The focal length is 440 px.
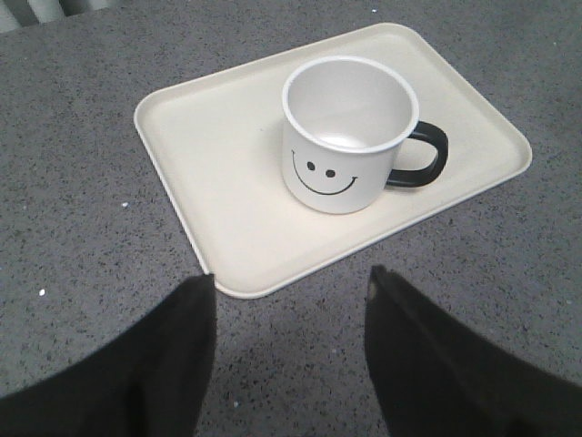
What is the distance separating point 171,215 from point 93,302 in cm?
8.3

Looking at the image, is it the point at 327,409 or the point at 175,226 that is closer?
the point at 327,409

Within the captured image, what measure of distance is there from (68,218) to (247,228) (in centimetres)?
13.6

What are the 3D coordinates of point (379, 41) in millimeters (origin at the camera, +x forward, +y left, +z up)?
(481, -94, 168)

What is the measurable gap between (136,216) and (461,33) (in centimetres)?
39.9

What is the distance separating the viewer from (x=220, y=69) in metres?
0.447

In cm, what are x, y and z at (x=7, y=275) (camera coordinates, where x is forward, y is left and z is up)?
(31.5, 19.9, -5.4)

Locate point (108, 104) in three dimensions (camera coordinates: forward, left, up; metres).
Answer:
(0.412, 0.168, 0.086)

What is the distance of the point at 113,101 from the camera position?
41.4 cm

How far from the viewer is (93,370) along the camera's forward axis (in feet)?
0.237

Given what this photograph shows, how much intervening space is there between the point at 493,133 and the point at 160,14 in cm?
36.6

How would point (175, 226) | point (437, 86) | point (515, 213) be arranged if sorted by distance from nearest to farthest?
point (175, 226) → point (515, 213) → point (437, 86)

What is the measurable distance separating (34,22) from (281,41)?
0.263 meters

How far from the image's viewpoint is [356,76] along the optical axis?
1.097 ft

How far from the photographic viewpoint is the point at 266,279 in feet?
1.055

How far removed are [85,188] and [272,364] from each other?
0.203m

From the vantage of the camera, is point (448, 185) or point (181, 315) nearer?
point (181, 315)

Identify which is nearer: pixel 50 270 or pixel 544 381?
pixel 544 381

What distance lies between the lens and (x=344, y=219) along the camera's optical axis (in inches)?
13.89

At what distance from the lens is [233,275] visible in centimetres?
32.2

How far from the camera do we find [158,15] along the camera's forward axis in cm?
48.9

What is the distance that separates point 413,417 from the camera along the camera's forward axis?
8.8 centimetres

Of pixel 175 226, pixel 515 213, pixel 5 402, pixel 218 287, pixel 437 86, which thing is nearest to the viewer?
pixel 5 402
